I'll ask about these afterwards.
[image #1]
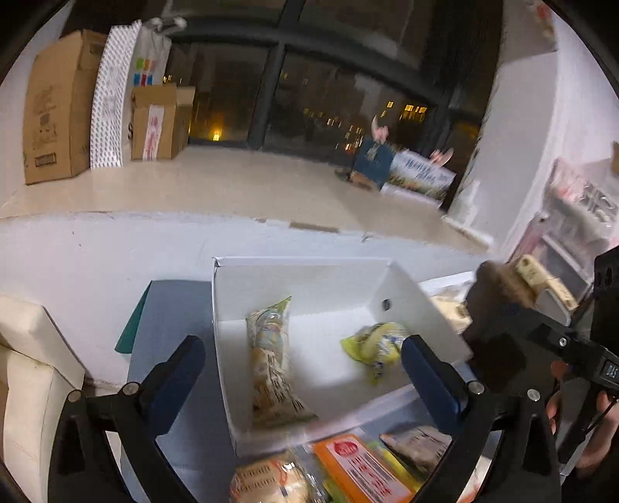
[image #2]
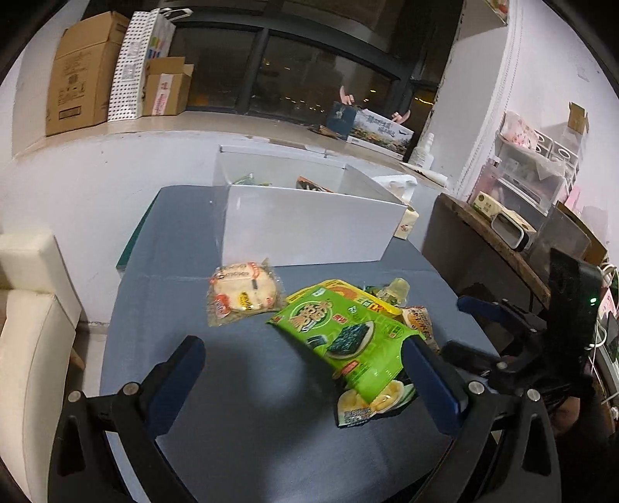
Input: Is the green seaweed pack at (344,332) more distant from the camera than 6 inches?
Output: Yep
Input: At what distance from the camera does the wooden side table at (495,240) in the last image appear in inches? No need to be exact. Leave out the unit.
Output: 21
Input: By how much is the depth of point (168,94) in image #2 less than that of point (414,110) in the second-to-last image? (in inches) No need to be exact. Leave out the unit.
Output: 10
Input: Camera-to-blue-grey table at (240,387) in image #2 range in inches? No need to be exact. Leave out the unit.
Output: 8
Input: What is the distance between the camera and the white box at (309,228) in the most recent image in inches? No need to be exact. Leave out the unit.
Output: 12
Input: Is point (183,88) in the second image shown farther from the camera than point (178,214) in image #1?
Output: Yep
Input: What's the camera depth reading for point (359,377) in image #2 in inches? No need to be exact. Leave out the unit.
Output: 7
